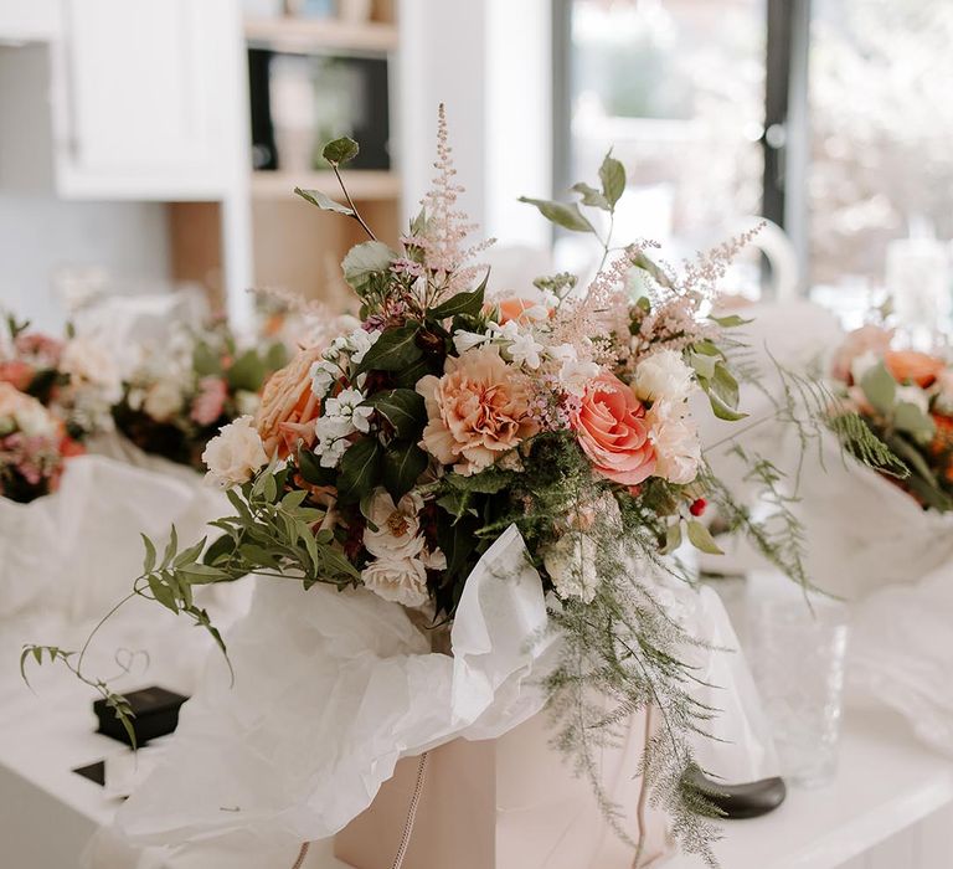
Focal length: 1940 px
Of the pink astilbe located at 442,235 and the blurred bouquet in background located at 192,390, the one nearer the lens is the pink astilbe.
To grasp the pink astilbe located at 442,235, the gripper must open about 2.1 in.
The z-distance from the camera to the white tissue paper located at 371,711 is 45.0 in.
